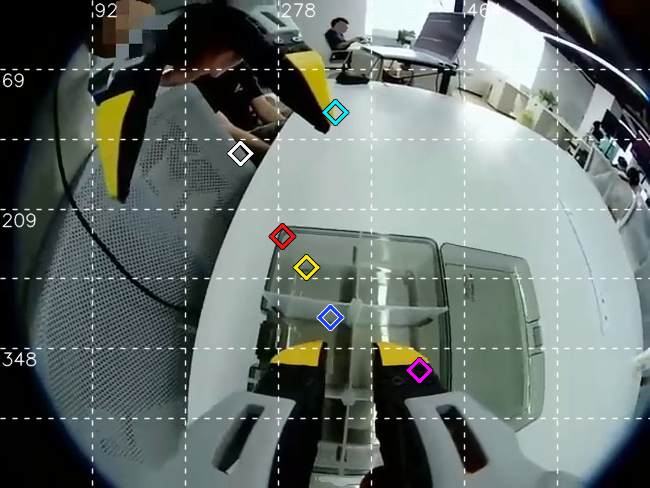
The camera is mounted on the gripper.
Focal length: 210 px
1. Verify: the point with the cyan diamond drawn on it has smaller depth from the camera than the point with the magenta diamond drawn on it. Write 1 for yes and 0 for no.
0
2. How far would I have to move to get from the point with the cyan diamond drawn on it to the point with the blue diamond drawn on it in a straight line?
~383 mm
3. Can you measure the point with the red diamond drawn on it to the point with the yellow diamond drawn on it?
~46 mm
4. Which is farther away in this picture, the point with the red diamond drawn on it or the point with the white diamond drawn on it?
The point with the white diamond drawn on it
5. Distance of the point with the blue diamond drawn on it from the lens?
~150 mm
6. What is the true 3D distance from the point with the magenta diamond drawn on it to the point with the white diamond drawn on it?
~301 mm
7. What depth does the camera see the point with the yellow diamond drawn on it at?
~186 mm
